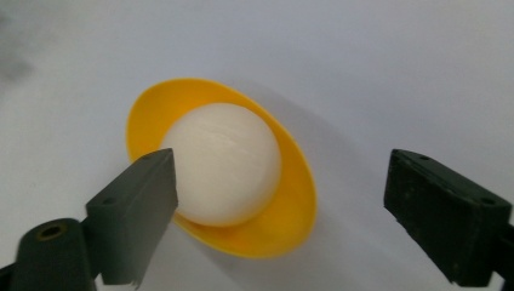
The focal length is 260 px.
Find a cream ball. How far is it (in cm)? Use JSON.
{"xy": [220, 138], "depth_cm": 14.9}
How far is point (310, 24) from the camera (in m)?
0.236
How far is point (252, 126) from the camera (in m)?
0.153
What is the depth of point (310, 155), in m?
0.192
